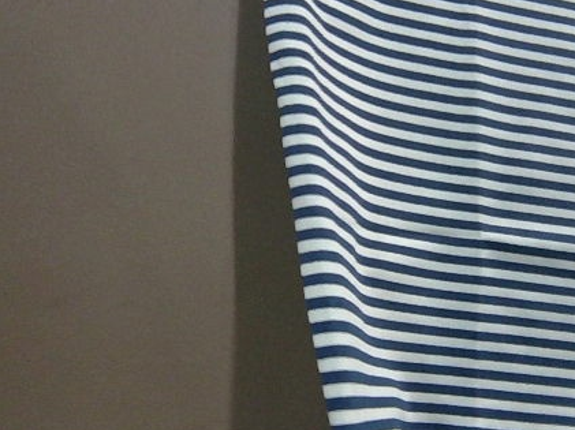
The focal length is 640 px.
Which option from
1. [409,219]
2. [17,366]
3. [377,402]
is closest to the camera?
[377,402]

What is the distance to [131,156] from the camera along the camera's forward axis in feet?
0.68

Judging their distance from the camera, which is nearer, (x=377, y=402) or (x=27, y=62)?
(x=377, y=402)

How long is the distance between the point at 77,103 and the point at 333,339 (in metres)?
0.11

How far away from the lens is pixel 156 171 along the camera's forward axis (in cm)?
20.7

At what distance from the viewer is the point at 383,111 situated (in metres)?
0.22

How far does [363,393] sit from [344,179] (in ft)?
0.23

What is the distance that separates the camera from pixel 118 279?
0.664 ft

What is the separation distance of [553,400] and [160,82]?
171mm

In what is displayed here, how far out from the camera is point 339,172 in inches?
8.12

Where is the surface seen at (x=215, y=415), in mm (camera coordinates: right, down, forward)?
(-23, 63, 203)

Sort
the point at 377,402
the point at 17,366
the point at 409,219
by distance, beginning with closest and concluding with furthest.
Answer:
the point at 377,402 < the point at 17,366 < the point at 409,219

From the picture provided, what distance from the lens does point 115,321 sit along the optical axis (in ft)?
0.66

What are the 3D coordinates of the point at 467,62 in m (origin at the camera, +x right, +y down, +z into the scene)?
(0.065, -0.055, 0.226)

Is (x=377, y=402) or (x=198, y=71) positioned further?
(x=198, y=71)

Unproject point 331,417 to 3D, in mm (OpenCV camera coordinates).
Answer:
(12, 54, 172)

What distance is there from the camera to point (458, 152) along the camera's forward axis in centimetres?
22.2

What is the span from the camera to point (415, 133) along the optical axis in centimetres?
22.1

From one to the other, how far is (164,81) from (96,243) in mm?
57

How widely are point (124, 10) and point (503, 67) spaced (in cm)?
13.5

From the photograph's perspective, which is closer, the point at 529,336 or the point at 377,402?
the point at 377,402

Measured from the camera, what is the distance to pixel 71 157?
204 millimetres

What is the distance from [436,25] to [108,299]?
14.7cm
